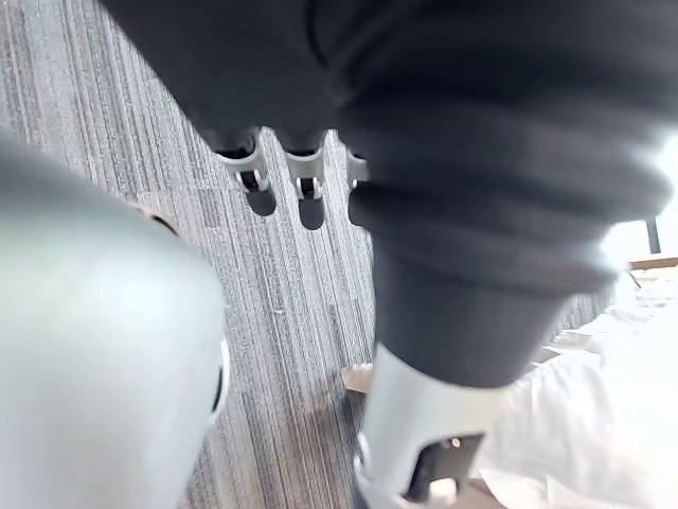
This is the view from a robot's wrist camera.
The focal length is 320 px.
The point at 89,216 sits 9 centimetres from the camera.
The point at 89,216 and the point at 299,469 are 68 centimetres apart.
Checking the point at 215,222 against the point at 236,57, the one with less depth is the point at 236,57.
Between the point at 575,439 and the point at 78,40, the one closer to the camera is the point at 575,439.
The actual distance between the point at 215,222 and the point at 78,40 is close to 35 centimetres.
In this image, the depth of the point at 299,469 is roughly 63 centimetres.
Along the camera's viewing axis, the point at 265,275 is 64 centimetres out.
